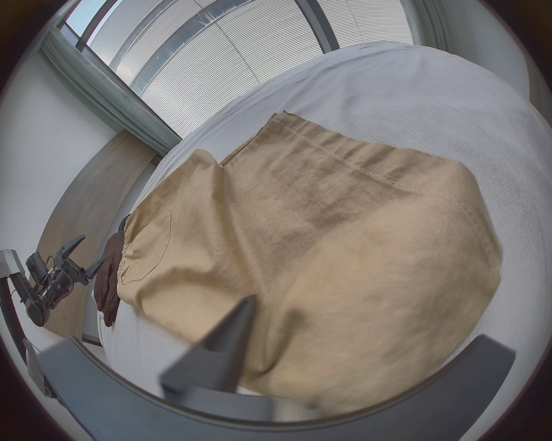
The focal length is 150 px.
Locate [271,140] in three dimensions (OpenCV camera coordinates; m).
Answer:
(-0.005, -0.101, 0.175)

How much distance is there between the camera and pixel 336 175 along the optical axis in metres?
0.109

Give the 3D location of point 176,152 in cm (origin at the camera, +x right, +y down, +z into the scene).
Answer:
(-57.4, -39.8, 72.5)

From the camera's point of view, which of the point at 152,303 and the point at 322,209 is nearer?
the point at 322,209

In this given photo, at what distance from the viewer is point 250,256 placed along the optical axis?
10.8 cm

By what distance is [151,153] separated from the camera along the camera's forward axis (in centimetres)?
100.6

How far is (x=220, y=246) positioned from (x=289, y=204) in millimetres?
61

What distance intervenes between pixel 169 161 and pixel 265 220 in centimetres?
86.7

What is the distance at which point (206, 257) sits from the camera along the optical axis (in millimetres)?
111

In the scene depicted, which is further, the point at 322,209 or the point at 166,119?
the point at 166,119

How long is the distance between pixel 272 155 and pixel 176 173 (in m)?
0.155

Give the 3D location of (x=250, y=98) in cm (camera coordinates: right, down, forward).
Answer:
(-10.3, -50.0, 50.0)

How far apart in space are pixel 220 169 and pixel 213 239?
10.6 centimetres

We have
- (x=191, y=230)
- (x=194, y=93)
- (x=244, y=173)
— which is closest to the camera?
(x=191, y=230)

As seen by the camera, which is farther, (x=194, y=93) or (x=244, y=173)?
(x=194, y=93)

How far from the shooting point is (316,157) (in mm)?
121

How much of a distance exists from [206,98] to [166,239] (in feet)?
4.055

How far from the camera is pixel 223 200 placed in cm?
15.0

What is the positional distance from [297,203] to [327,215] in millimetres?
24

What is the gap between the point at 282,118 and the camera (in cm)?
17.0

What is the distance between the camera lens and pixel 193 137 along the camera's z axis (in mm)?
683

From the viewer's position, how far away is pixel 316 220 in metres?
0.101

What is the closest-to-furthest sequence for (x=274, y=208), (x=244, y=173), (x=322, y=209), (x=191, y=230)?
1. (x=322, y=209)
2. (x=274, y=208)
3. (x=191, y=230)
4. (x=244, y=173)
